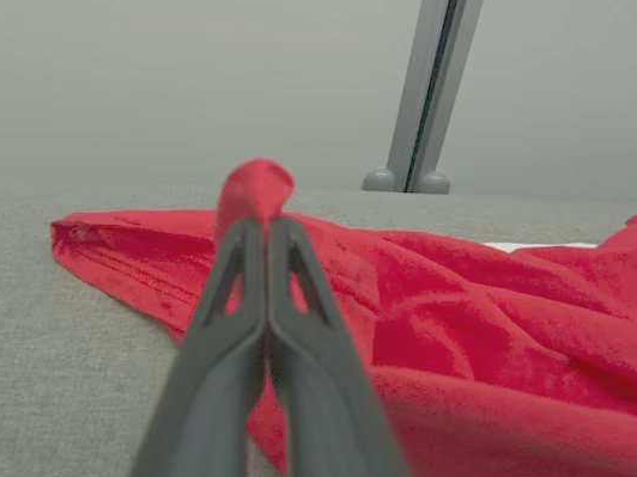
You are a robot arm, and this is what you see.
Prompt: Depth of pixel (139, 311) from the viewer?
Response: 11.2 in, roughly.

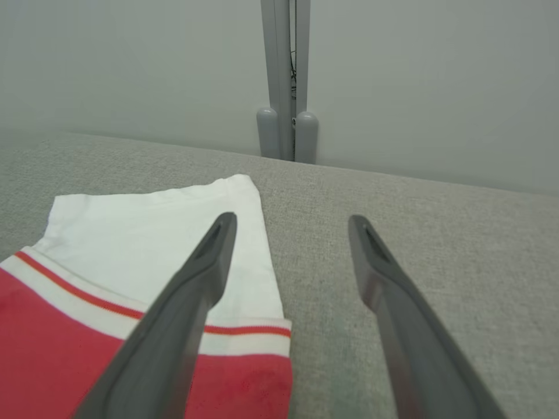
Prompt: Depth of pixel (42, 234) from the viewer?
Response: 7.6 in, roughly.

